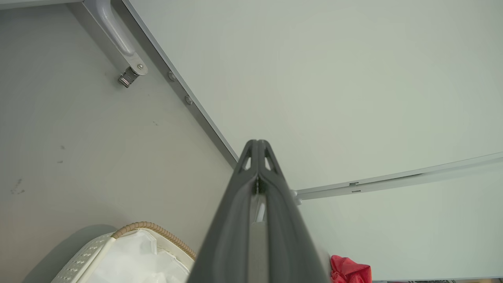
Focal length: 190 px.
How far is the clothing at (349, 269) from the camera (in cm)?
54.6
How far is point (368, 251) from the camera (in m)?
1.03
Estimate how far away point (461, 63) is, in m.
0.46
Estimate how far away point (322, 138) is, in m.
0.68
